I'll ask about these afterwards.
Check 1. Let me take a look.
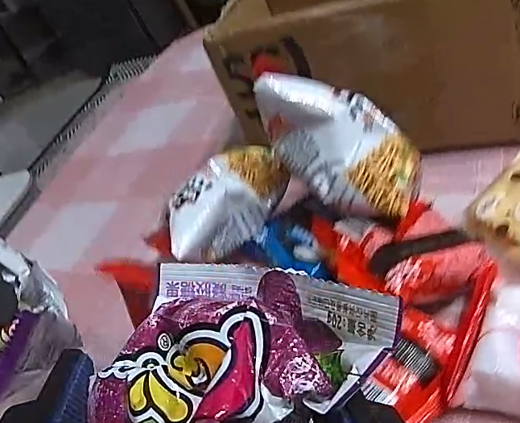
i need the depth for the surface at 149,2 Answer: Around 2048 mm.
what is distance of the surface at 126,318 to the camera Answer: It's about 290 mm away.
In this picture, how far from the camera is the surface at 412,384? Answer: Looks like 167 mm.
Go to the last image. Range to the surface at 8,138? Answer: Maybe 2379 mm.
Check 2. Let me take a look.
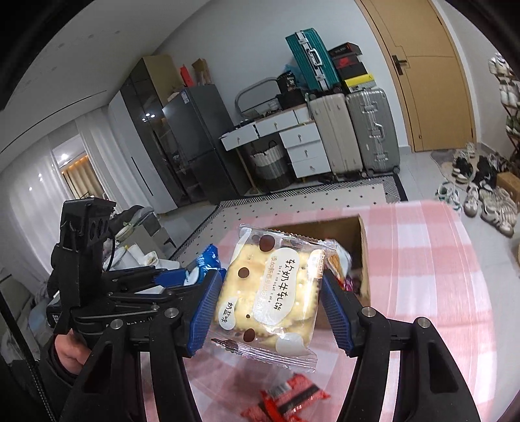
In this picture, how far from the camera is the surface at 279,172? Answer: The camera is 1956 mm from the surface at 279,172.
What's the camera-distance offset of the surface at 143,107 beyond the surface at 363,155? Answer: By about 446 mm.
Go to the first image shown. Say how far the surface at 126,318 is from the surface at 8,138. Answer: They're about 2477 mm apart.
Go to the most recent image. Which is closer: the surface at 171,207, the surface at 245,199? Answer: The surface at 245,199 is the nearer one.
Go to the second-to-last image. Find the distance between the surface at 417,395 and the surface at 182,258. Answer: I get 126 mm.
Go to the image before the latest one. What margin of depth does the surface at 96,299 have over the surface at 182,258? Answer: Around 83 mm, I think.
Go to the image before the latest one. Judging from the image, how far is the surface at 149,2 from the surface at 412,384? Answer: Estimated: 2198 mm.
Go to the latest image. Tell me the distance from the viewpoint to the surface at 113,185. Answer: Maybe 2553 mm.
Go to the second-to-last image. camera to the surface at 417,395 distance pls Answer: The depth is 165 mm.
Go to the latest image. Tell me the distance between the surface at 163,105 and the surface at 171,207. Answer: About 1640 mm.
